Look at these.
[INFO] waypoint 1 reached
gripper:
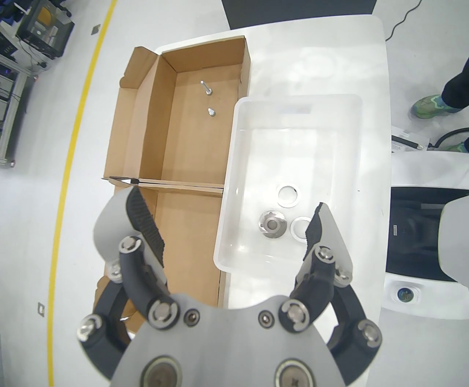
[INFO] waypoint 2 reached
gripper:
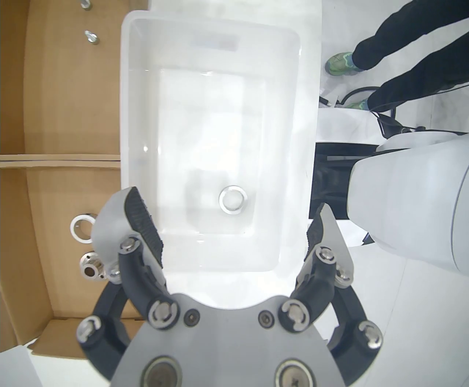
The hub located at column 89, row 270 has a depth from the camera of 287 mm.
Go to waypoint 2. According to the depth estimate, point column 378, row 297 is 1255 mm from the camera.
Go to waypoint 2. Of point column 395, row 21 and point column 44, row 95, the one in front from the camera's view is point column 44, row 95.
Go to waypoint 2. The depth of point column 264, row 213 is 321 mm.
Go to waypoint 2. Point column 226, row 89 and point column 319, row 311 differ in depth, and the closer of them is point column 319, row 311.
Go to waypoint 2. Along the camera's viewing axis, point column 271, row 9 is 267 mm out.
